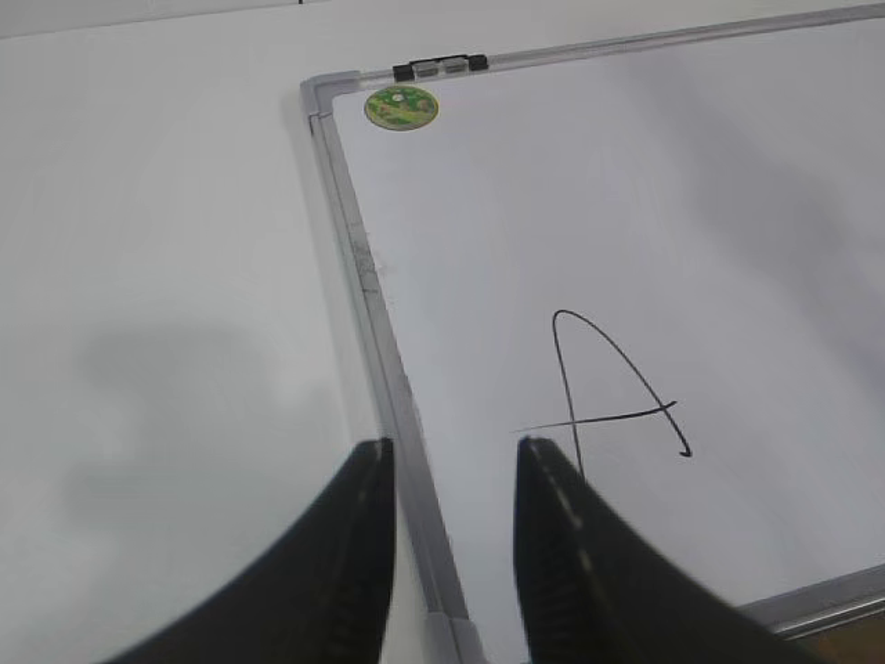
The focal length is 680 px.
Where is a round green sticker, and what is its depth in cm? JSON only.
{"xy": [397, 107], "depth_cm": 52.4}
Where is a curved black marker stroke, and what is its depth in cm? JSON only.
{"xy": [573, 422], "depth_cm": 35.0}
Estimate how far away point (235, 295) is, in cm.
40.5
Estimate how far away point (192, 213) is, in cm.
44.8
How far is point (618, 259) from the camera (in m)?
0.424
